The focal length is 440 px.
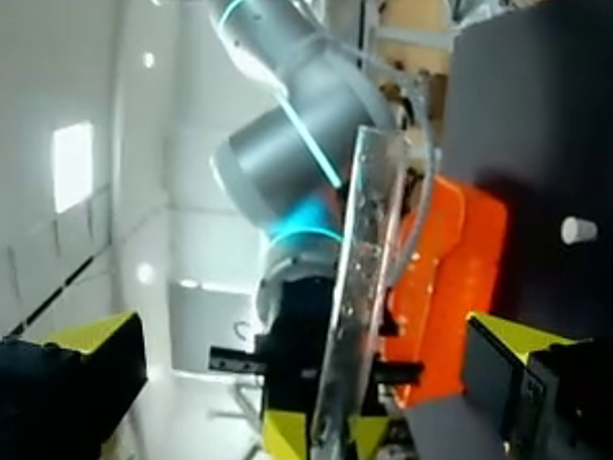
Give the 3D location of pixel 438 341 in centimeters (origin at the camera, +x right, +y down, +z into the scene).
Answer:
(15.7, 13.8, 50.2)

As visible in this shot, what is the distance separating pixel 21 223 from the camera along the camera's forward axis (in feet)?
7.692

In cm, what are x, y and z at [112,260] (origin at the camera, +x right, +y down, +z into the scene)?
(-185.2, 34.6, 393.9)

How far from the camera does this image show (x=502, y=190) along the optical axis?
0.496 meters

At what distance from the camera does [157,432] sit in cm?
523.4

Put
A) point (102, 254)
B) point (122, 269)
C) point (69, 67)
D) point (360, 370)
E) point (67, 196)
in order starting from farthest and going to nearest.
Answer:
1. point (122, 269)
2. point (102, 254)
3. point (67, 196)
4. point (69, 67)
5. point (360, 370)

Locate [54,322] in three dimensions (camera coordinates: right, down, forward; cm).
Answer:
(-184.8, 75.8, 284.2)

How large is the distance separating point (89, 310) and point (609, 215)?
153.87 inches

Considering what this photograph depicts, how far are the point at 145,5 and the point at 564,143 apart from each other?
431.9 centimetres

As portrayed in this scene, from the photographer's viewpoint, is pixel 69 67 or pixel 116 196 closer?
pixel 69 67

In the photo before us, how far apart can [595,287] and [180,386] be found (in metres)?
6.679

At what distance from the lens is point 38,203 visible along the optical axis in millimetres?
2522

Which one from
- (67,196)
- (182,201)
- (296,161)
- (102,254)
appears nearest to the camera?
(296,161)

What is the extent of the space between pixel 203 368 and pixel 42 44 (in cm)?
503.6

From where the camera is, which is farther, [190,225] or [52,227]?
[190,225]

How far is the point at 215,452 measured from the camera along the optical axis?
512.9 centimetres

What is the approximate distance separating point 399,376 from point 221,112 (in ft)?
16.910

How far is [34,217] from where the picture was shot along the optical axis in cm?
249.8

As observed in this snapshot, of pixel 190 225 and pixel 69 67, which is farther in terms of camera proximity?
pixel 190 225

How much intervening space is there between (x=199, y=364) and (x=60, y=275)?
3572mm

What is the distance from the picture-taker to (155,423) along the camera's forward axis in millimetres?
5262

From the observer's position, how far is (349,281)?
16.4cm

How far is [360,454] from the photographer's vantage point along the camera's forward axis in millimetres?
199
